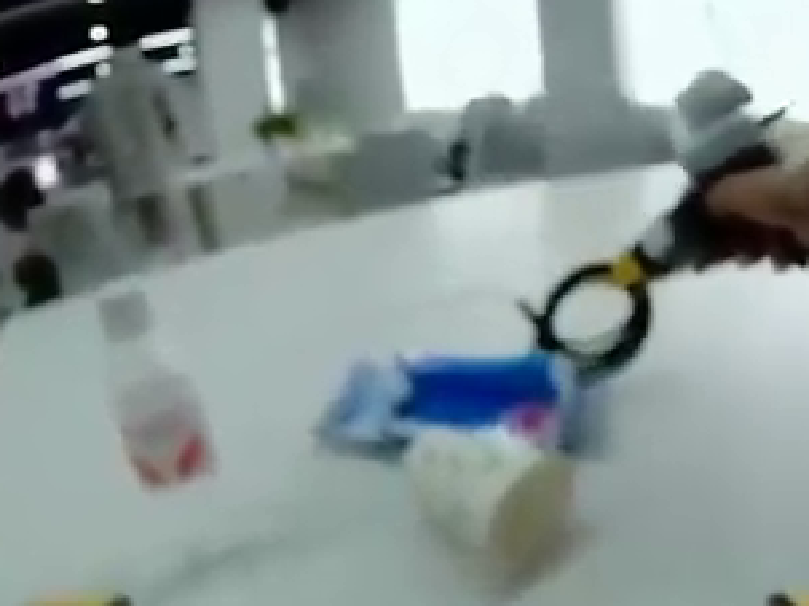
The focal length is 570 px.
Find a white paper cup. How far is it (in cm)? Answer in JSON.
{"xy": [494, 494], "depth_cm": 28.4}
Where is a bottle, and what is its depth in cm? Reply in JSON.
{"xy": [156, 406], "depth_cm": 28.1}
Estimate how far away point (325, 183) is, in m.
3.648
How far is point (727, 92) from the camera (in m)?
0.332
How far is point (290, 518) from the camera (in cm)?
36.2
